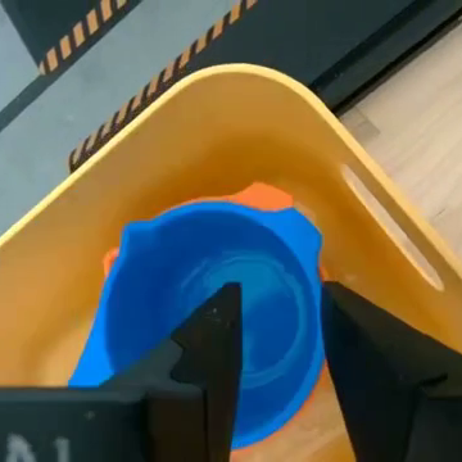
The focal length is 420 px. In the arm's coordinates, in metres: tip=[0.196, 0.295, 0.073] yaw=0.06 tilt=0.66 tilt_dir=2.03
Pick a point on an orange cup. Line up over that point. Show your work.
Orange cup: at (268, 199)
Where the gripper would land: (298, 312)
Offset right in the image ≈ -0.007 m
Offset up in the image ≈ 0.035 m
Image right, in the arm's axes = (cos(yaw), sin(yaw)) = (cos(0.06), sin(0.06)) = (0.998, 0.060)
Image up, in the arm's axes = (-sin(yaw), cos(yaw)) = (-0.060, 0.998)
Move = offset right × image right + offset up × image up = -0.007 × (0.998, 0.060) + 0.035 × (-0.060, 0.998) = (-0.009, 0.035) m
Target = tip + move = (0.196, 0.295) + (-0.009, 0.035) = (0.187, 0.330) m
Length of the move = √((-0.009)² + 0.035²) = 0.036 m
Lined up before moving (within 0.02 m)? 0.036 ≥ 0.02, so no
